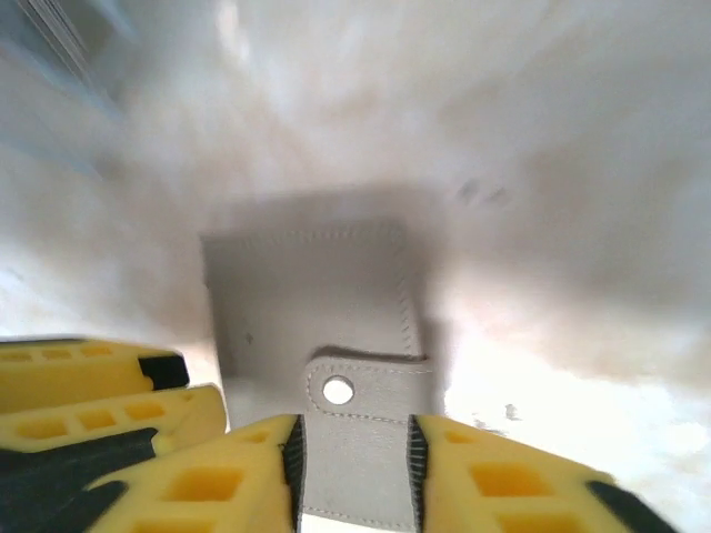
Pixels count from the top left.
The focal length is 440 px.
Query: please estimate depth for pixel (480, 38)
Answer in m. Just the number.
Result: 0.119
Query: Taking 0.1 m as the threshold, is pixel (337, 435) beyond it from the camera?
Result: yes
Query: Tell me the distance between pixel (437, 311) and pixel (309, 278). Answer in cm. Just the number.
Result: 4.6
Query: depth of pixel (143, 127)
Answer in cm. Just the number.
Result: 16.8
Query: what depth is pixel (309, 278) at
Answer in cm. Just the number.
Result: 15.4
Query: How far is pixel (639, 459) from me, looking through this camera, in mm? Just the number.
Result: 126
